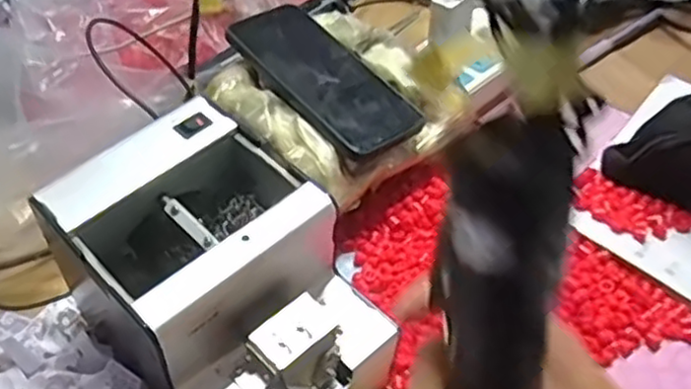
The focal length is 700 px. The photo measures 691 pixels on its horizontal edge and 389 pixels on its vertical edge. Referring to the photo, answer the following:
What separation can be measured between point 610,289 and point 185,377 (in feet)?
1.04

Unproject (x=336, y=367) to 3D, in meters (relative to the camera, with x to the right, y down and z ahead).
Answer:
(-0.006, 0.097, 0.391)

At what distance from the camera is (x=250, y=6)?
0.68 metres

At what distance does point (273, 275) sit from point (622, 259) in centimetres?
28.3

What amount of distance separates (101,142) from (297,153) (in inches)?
6.80

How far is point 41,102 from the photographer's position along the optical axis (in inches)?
21.50

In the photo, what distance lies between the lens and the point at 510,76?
0.677 feet

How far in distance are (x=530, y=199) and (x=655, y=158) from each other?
40.3cm

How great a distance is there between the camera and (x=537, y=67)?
203 millimetres

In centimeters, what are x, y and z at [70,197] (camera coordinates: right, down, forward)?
(-15.7, 0.2, 38.3)

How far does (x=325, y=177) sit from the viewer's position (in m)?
0.52

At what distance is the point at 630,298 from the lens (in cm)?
52.3

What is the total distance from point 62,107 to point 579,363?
43.8 centimetres

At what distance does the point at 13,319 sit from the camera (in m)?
0.46

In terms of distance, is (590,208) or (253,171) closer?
(253,171)

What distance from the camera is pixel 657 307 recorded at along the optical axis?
525 millimetres

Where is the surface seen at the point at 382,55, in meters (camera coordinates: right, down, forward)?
(0.028, -0.112, 0.589)

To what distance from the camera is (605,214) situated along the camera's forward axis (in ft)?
1.90
